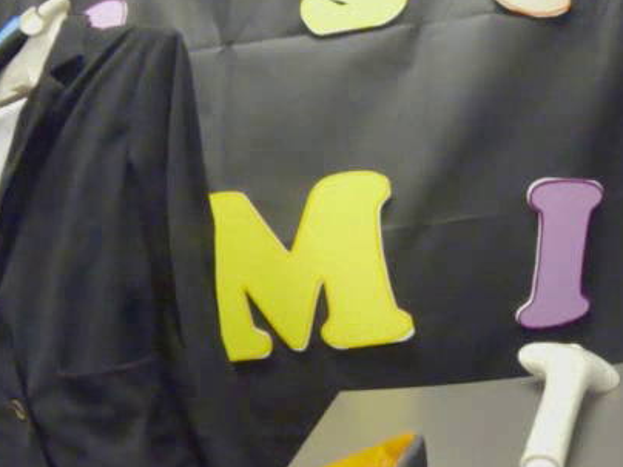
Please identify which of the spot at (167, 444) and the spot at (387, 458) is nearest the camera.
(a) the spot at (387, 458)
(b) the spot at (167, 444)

a

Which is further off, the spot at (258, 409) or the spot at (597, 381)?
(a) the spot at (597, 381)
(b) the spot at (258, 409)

b

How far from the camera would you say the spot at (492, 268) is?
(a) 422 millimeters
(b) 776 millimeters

b

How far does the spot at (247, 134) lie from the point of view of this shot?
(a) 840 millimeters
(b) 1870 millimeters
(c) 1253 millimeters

a

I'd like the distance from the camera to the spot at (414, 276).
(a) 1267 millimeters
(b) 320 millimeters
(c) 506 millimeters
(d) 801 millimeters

d

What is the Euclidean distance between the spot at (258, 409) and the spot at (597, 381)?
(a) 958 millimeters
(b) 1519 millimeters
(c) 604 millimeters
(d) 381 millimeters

c

